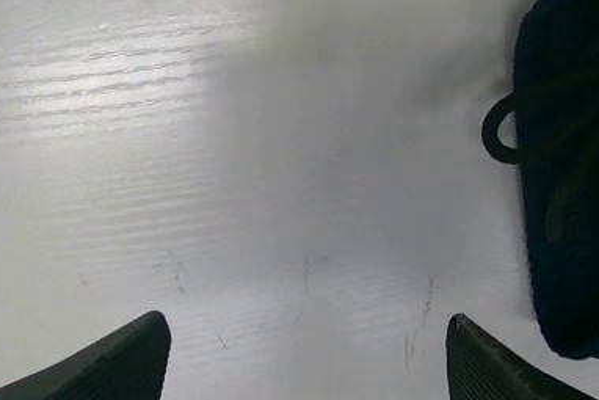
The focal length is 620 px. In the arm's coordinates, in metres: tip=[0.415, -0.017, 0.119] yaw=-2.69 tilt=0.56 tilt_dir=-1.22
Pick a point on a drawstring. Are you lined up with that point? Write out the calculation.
Drawstring: at (504, 132)
Where the gripper would land: (298, 213)
Offset right in the image ≈ 0.081 m
Offset up in the image ≈ 0.033 m
Image right, in the arm's axes = (cos(yaw), sin(yaw)) = (cos(-2.69), sin(-2.69)) = (-0.900, -0.436)
Image up, in the arm's axes = (-sin(yaw), cos(yaw)) = (0.436, -0.900)
Move = offset right × image right + offset up × image up = 0.081 × (-0.900, -0.436) + 0.033 × (0.436, -0.900) = (-0.059, -0.065) m
New position = tip + move = (0.415, -0.017) + (-0.059, -0.065) = (0.356, -0.082) m
Distance to move = √((-0.059)² + (-0.065)²) = 0.088 m
Lined up (within 0.02 m)? 0.088 ≥ 0.02, so no
